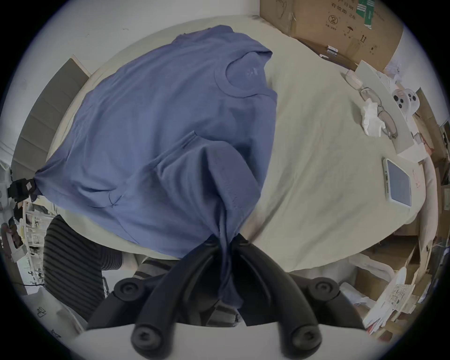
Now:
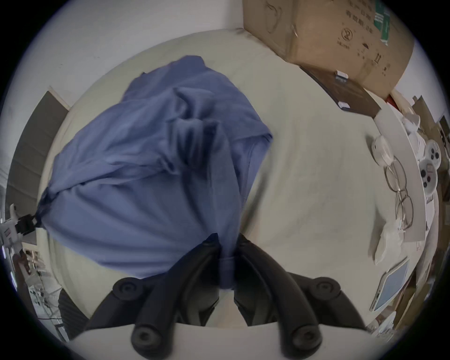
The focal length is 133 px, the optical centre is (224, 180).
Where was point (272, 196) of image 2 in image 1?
[275, 68]
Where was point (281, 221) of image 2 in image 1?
[281, 75]
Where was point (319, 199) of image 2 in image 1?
[302, 75]
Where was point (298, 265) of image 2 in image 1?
[296, 93]
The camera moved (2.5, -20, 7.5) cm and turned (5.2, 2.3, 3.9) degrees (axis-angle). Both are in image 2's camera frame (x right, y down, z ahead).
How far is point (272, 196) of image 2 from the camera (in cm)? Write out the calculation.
Match in image 1: (275, 68)
Lens distortion: too large to triangulate
Estimated depth ≈ 11.4 cm
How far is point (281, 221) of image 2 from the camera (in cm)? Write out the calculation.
Match in image 1: (281, 75)
Lens distortion: too large to triangulate
Estimated depth ≈ 10.7 cm
